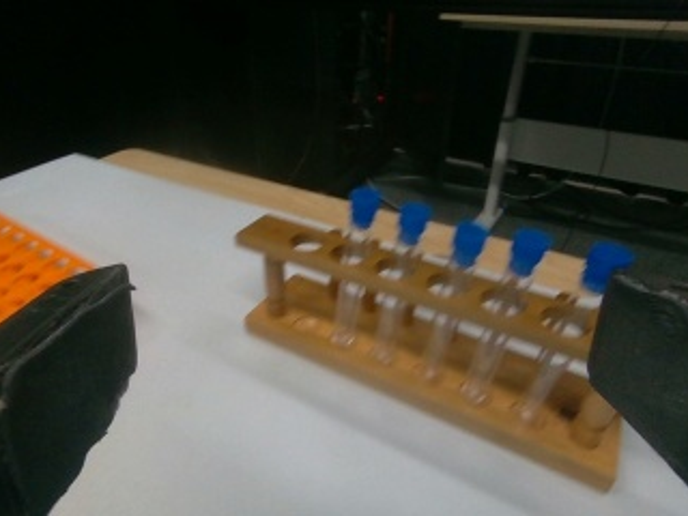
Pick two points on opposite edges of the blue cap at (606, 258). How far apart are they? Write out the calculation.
Actual size ~ 2.3 cm
Edge pixels: (582, 283), (620, 245)
Size in the image = sqrt((620 - 582)**2 + (283 - 245)**2) = 54 px
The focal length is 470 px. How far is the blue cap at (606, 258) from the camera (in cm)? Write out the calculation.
Distance from the camera = focal length * actual size / size in the image = 470 * 2.3 / 54 = 20.0 cm
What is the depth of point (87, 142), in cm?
141.8
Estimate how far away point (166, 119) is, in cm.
170.0
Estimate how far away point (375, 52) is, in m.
2.026
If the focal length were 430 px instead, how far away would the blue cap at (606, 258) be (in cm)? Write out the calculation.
Distance from the camera = focal length * actual size / size in the image = 430 * 2.3 / 54 = 18.3 cm
